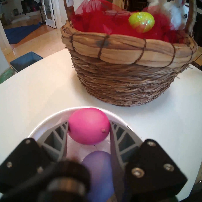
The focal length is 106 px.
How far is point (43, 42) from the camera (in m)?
2.296
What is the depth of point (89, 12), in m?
0.186
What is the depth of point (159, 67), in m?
0.115
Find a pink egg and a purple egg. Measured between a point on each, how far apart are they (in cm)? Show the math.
Pink egg: pixel (89, 128), depth ≈ 10.7 cm
Purple egg: pixel (96, 166), depth ≈ 9.2 cm
Gap in the image plane ≈ 3.3 cm
Depth gap = 10.7 - 9.2 = 1.5 cm
Distance = √(gap in the image plane² + depth gap²) = √(3.3² + 1.5²) = 3.6 cm
